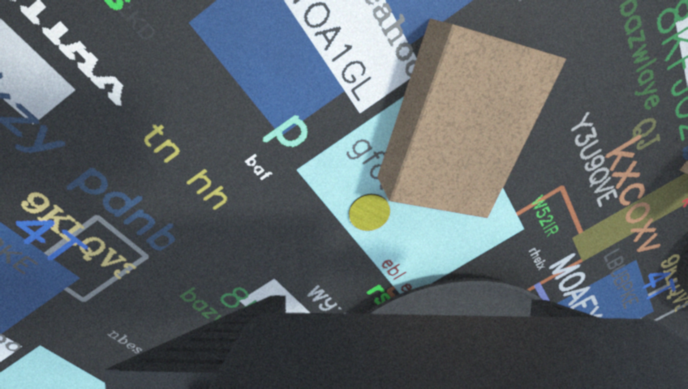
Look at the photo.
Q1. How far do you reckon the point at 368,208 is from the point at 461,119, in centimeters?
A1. 6

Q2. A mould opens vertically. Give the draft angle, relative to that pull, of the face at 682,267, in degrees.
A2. 10

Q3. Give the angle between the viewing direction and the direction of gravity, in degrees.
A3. 29

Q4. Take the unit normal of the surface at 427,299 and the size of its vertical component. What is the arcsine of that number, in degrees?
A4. 90

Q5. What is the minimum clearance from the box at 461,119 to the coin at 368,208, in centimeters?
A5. 1

